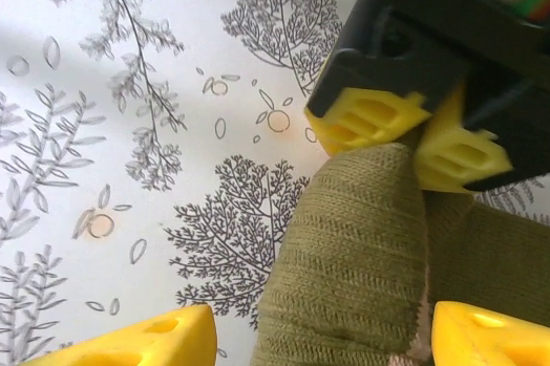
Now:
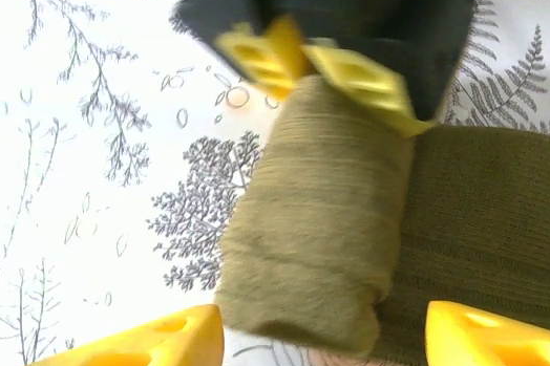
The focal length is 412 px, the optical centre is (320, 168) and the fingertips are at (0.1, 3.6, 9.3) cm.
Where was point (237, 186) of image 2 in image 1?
[265, 214]
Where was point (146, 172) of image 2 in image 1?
[174, 178]
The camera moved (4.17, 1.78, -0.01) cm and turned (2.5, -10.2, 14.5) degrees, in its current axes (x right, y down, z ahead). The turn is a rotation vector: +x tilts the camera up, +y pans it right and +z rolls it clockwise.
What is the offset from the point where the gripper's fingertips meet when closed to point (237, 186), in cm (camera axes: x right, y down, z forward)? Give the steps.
Match in image 1: (265, 214)
Lens distortion: small
Corrected for the turn = (265, 214) rotated by (-2.5, 10.2, -14.5) degrees = (353, 235)
Parallax in x = 353 - 237 = 116 px
Pixels from centre = 353 - 320 = 33 px
Depth = (focal length * move right - pixels from centre * move ahead) / parallax = (412 * 4.17 - 33 * (-0.01)) / 116 = (1718.04 - (-0.33)) / 116 = 1718.37 / 116 = 14.8 cm
Right of the camera = (x - centre x) * depth / focal length = (237 - 320) * 14.8 / 412 = -3.0 cm
Down from the camera = (y - centre y) * depth / focal length = (186 - 168) * 14.8 / 412 = 0.6 cm
Offset = (right, down, depth) - fingertips = (-3.0, 0.6, 14.8) - (0.1, 3.6, 9.3) = (-3.1, -3.0, 5.5) cm
Between the fingers? no
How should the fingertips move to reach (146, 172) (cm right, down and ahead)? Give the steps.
Match in image 1: (174, 178)
Lens distortion: small
Corrected for the turn = (174, 178) rotated by (-2.5, 10.2, -14.5) degrees = (260, 221)
Parallax in x = 260 - 146 = 114 px
Pixels from centre = 260 - 320 = -60 px
Depth = (focal length * move right - pixels from centre * move ahead) / parallax = (412 * 4.17 - (-60) * (-0.01)) / 114 = (1718.04 - 0.6) / 114 = 1717.44 / 114 = 15.1 cm
Right of the camera = (x - centre x) * depth / focal length = (146 - 320) * 15.1 / 412 = -6.4 cm
Down from the camera = (y - centre y) * depth / focal length = (172 - 168) * 15.1 / 412 = 0.1 cm
Offset = (right, down, depth) - fingertips = (-6.4, 0.1, 15.1) - (0.1, 3.6, 9.3) = (-6.5, -3.5, 5.8) cm
Between the fingers? no
